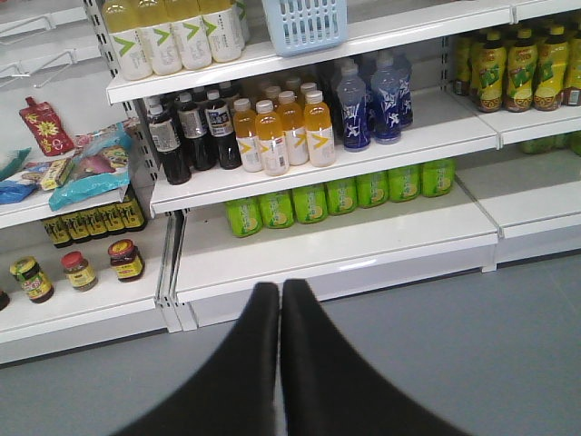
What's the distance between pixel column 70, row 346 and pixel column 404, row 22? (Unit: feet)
4.0 feet

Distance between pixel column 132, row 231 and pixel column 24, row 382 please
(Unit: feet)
1.7 feet

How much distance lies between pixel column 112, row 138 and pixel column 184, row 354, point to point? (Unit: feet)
2.1 feet

